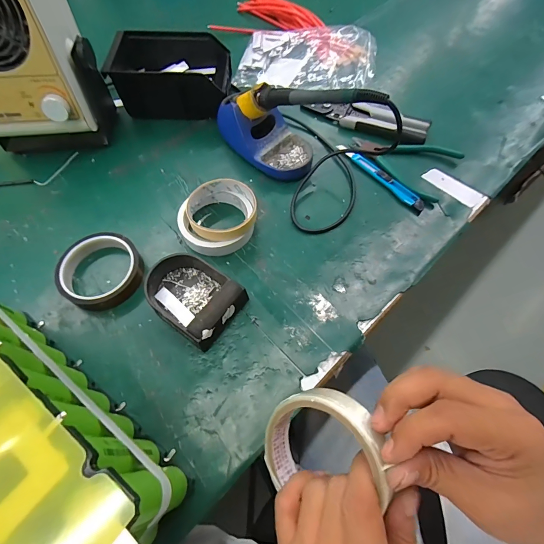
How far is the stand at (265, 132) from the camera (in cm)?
45.2
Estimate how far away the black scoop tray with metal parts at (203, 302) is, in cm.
35.9
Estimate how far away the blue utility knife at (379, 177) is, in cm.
46.1
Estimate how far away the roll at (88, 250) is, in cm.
38.3
